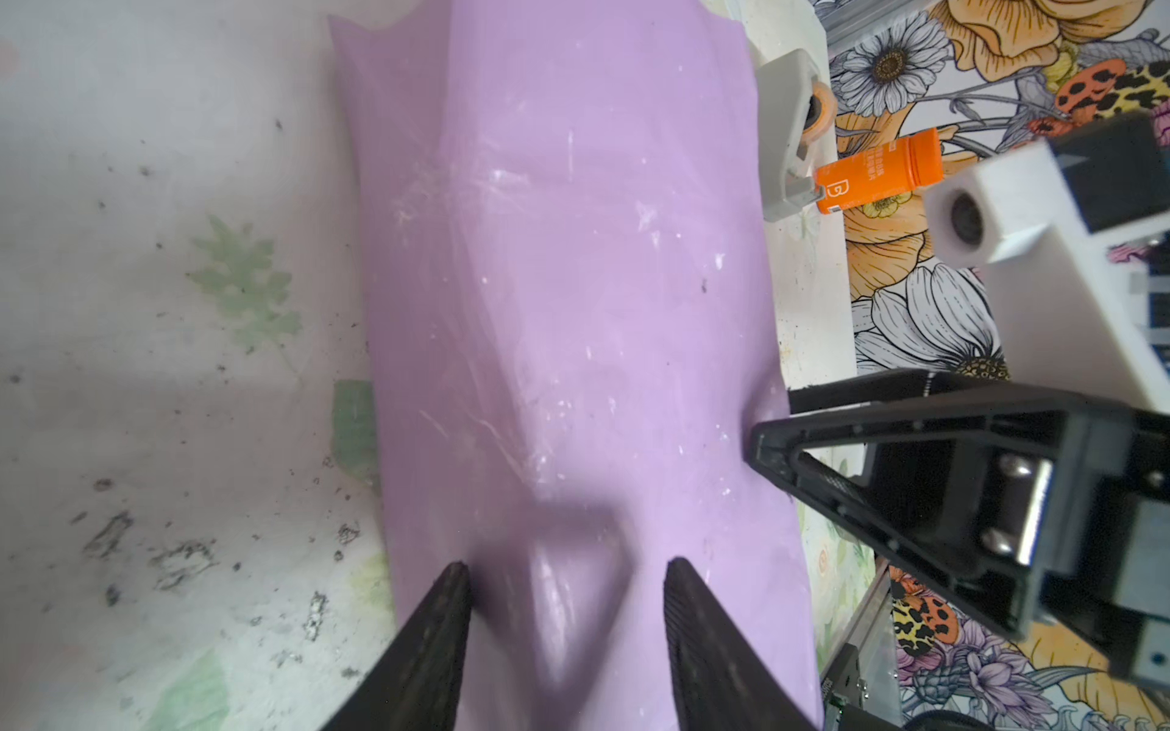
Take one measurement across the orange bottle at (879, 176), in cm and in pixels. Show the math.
Real span ≈ 5.1 cm
Edge pixels: (871, 149), (886, 197)
Span in pixels = √((886 − 871)² + (197 − 149)²) = 50 px
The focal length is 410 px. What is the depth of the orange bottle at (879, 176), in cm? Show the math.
Distance from the camera = focal length × real span / span in pixels = 410 × 5.1 / 50 = 41.8 cm
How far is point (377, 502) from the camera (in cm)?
13.5
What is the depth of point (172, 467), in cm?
10.3
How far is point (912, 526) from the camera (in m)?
0.13
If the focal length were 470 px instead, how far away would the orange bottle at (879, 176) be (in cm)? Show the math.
Distance from the camera = focal length × real span / span in pixels = 470 × 5.1 / 50 = 47.9 cm
